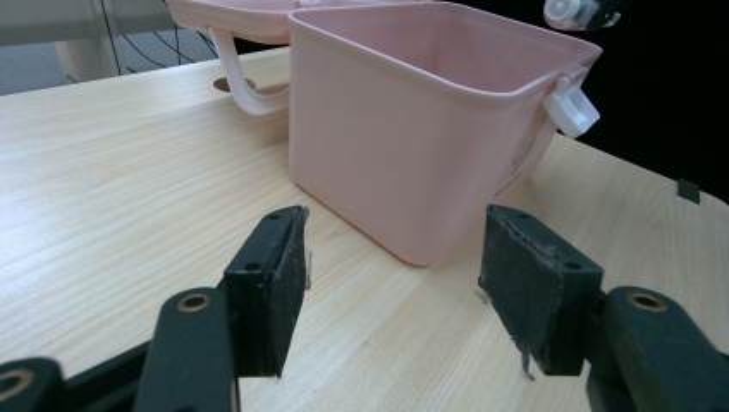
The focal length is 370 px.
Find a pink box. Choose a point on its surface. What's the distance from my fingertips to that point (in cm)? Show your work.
Where the fingertips would meet: pixel (398, 227), depth ≈ 11.2 cm
Pink box: pixel (430, 121), depth ≈ 19.0 cm
Ahead = object depth - fingertip depth = 19.0 - 11.2 = 7.8 cm
Right of the fingertips ≈ 2.4 cm
Down from the fingertips ≈ -5.0 cm
Distance = √(ahead² + right² + down²) = √(7.8² + 2.4² + (-5.0)²) = 9.6 cm
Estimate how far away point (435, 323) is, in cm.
22.0
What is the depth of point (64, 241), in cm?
22.7
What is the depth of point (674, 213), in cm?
36.6
